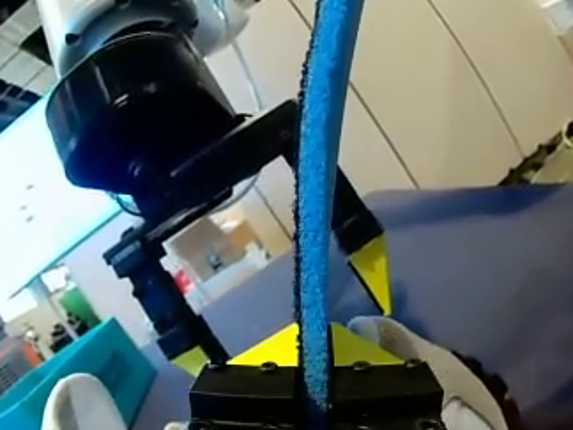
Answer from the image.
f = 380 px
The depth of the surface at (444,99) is 2.1 m.
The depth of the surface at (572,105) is 2.1 m.
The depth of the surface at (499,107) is 2.1 m.
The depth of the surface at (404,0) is 2.0 m.
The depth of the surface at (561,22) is 1.9 m.
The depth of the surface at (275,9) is 2.0 m.
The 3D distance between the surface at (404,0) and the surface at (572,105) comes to 1.5 m.
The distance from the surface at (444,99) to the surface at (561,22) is 1.2 m.
